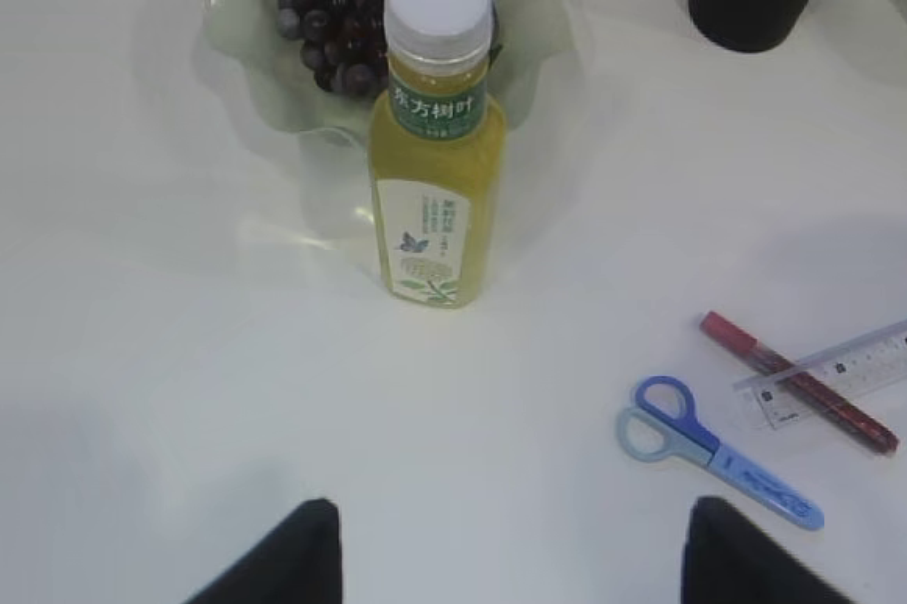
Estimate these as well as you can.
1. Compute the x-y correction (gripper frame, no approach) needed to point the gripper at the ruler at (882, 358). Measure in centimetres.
22.3 cm right and 9.8 cm down
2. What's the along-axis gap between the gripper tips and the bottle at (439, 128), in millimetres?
229 mm
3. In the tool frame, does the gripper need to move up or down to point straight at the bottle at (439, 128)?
up
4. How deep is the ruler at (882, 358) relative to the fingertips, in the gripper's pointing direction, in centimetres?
32.9 cm
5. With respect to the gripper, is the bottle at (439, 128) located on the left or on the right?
left
